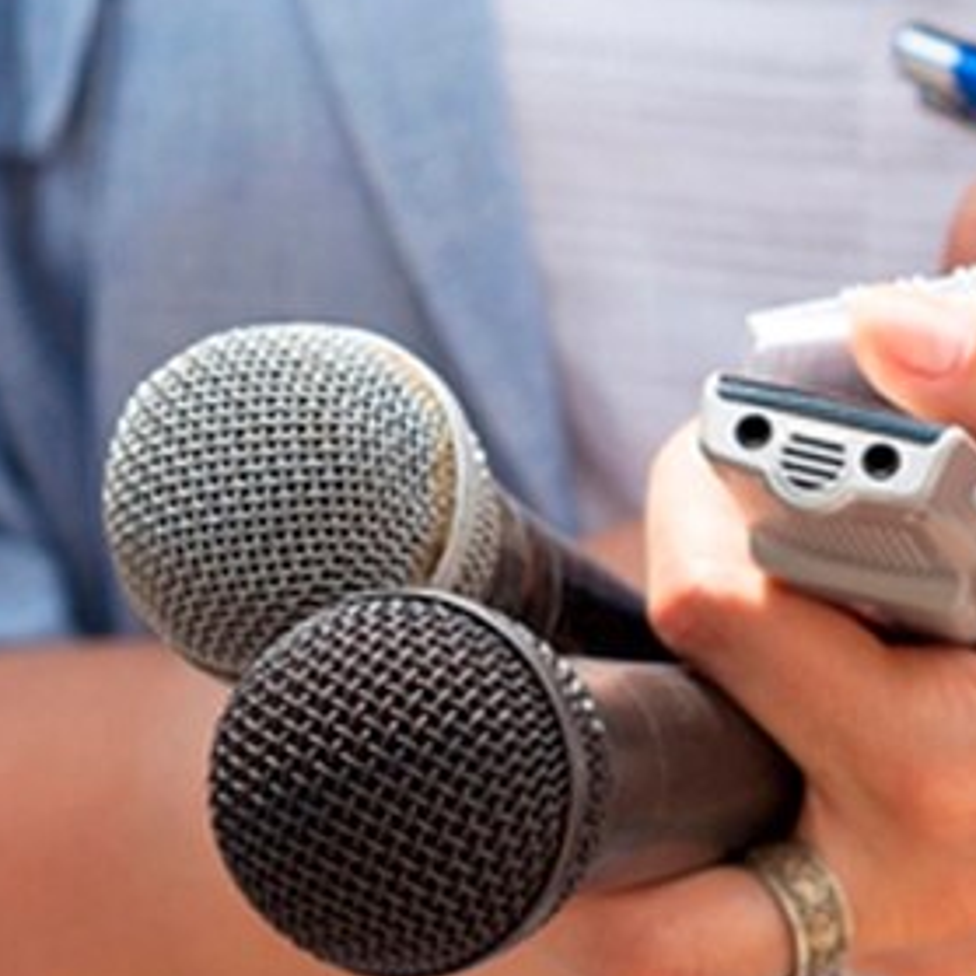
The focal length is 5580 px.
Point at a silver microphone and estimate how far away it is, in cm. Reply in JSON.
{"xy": [323, 498], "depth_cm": 76.0}
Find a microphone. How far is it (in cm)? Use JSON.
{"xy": [470, 781], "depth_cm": 69.6}
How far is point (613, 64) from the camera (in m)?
1.06
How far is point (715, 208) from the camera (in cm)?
105.4
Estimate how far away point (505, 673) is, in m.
0.70
